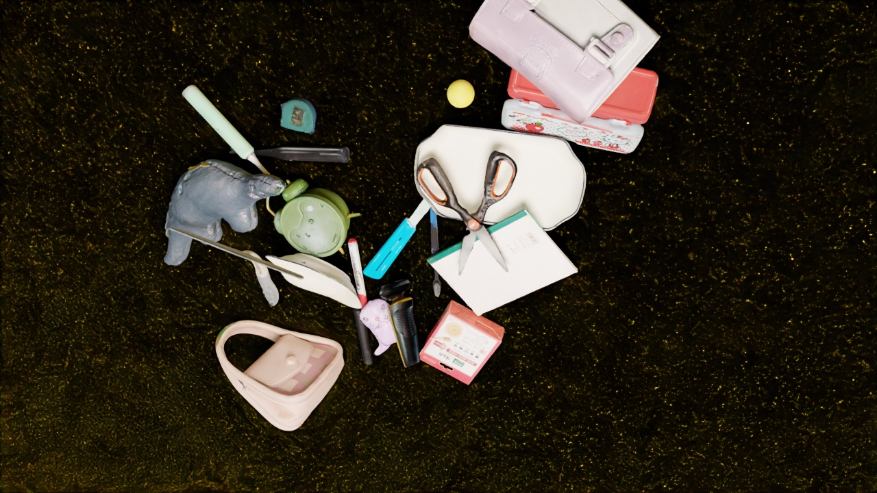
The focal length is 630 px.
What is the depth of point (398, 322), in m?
1.11
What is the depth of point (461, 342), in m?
1.14
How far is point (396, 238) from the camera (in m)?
1.08
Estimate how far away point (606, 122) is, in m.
0.85
